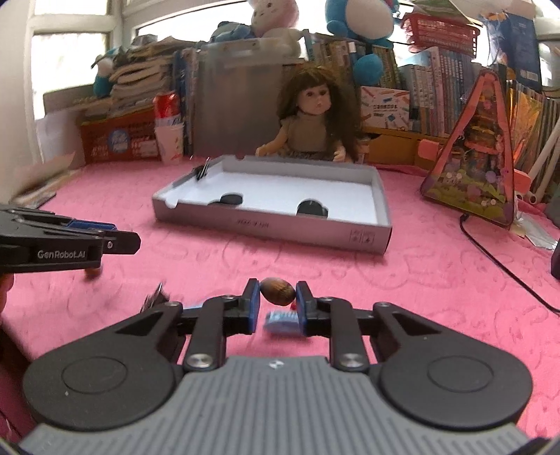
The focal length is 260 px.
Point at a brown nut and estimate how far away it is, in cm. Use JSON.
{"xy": [277, 291], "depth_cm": 13.9}
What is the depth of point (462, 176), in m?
0.354
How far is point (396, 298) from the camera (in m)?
0.212
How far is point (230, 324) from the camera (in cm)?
9.4
